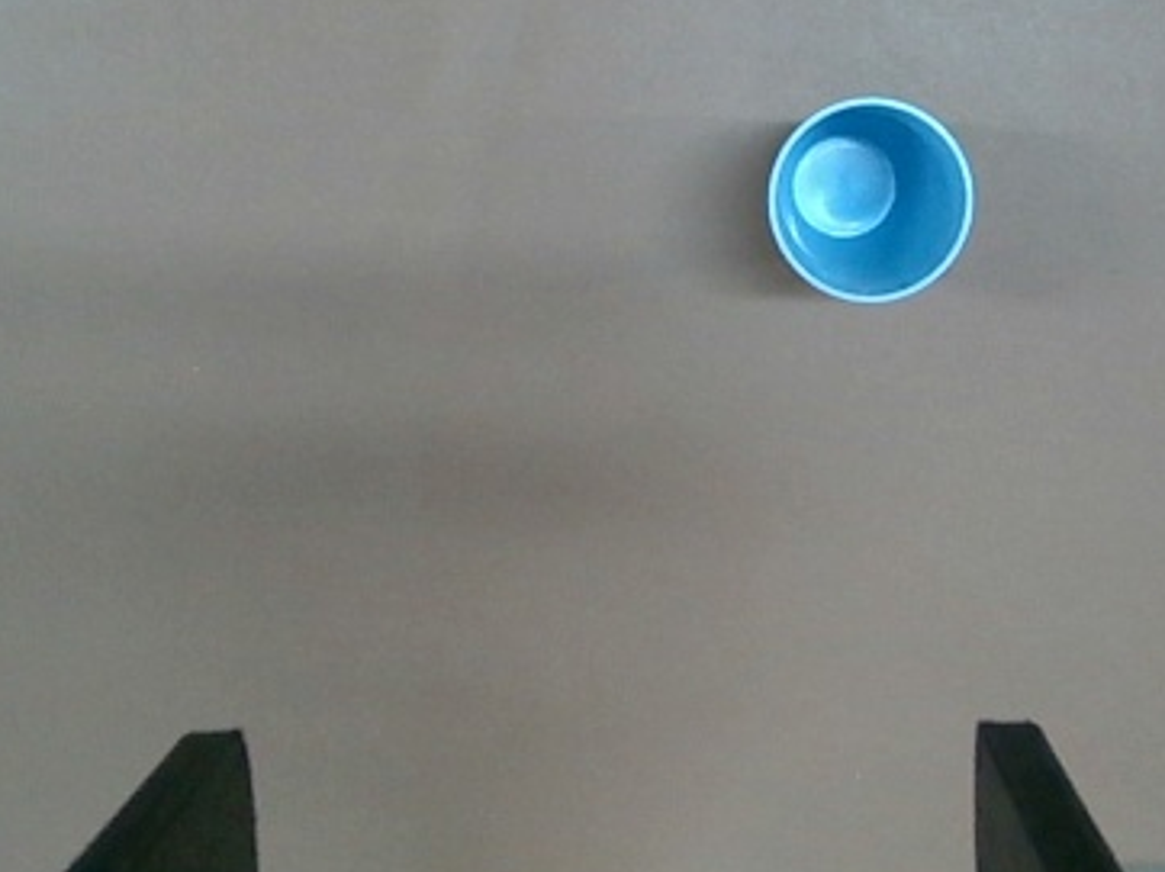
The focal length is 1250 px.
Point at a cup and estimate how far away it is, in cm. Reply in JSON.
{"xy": [870, 185], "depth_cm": 57.7}
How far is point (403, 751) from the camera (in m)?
0.628
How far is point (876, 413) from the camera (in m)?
0.598
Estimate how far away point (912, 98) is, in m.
0.578
